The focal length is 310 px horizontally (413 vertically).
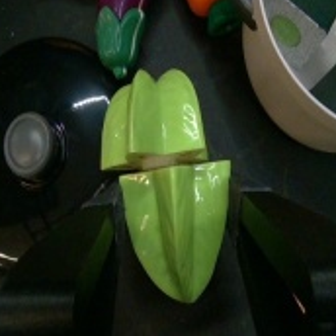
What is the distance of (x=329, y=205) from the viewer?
7.16 inches

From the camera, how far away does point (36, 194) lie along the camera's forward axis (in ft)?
0.532

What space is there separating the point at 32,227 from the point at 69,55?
0.248 ft

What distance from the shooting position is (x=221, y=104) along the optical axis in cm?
18.7

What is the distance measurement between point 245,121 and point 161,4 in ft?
0.255

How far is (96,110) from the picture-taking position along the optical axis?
170mm

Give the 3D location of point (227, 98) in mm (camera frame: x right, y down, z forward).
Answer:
(36, -32, 187)

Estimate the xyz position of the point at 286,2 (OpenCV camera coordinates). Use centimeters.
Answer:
(6.2, -6.5, 15.9)

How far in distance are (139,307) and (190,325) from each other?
0.028m

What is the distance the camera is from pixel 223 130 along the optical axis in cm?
18.5

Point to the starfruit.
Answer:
[165,196]

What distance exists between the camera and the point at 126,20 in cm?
16.3

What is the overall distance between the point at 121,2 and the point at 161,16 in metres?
0.037

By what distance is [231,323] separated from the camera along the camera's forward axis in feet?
0.552

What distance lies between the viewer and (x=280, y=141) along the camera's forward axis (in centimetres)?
18.6
